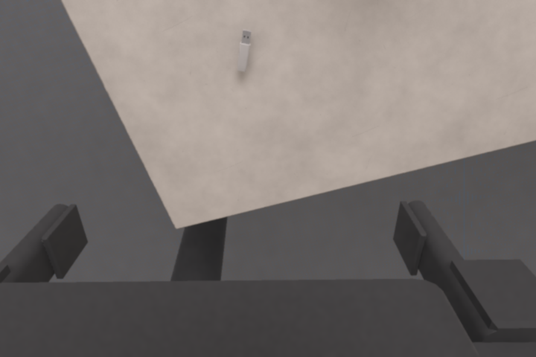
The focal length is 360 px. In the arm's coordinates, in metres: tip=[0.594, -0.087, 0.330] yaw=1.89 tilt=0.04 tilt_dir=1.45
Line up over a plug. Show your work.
Plug: pixel (244, 50)
Where the gripper would land: (248, 56)
Error right in the picture ≈ -0.004 m
Error up in the picture ≈ 0.006 m
Picture right, in the arm's axes = (cos(yaw), sin(yaw)) = (cos(1.89), sin(1.89)) = (-0.314, 0.949)
Picture up, in the arm's axes = (-sin(yaw), cos(yaw)) = (-0.949, -0.314)
Move = error right × picture right + error up × picture up = -0.004 × (-0.314, 0.949) + 0.006 × (-0.949, -0.314) = (-0.004, -0.006) m
Goal = tip + move = (0.594, -0.087) + (-0.004, -0.006) = (0.590, -0.093) m
Length of the move = √((-0.004)² + (-0.006)²) = 0.007 m
Lined up already (within 0.02 m)? 0.007 < 0.02, so yes
